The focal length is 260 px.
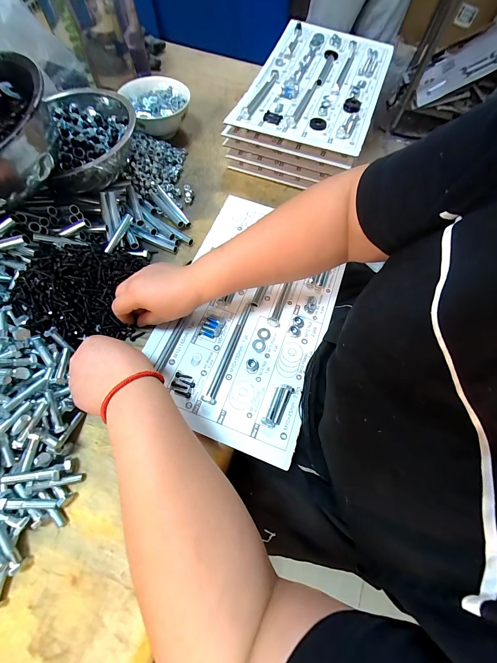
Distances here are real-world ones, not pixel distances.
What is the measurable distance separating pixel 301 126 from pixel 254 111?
0.094 meters

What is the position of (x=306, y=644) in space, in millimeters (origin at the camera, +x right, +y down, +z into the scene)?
(31, 163, 135)

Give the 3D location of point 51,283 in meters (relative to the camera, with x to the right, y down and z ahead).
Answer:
(-0.254, -0.062, 0.333)

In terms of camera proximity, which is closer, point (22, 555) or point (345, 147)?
point (22, 555)

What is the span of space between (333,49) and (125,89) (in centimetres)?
45.4

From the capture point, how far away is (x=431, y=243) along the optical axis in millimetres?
194

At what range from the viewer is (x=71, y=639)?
0.840 ft

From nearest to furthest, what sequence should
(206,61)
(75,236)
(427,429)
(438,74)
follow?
1. (427,429)
2. (75,236)
3. (206,61)
4. (438,74)

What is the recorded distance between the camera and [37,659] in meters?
0.250

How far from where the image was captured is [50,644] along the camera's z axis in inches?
10.00

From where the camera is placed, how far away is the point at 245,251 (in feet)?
0.986

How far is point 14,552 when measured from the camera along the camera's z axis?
0.271 m

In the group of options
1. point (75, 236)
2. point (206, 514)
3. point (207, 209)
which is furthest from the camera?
point (207, 209)

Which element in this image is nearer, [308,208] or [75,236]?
[308,208]

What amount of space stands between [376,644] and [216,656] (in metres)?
0.085

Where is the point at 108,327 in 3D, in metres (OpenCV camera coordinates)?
(-0.199, -0.006, 0.366)

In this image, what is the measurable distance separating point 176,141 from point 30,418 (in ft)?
1.859

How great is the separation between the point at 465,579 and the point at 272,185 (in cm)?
56.7

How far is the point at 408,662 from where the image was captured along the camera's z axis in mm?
120

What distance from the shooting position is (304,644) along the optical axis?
0.135 metres

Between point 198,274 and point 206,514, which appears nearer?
point 206,514

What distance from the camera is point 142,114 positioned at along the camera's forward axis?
1.630ft

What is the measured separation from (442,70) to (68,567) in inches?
97.79
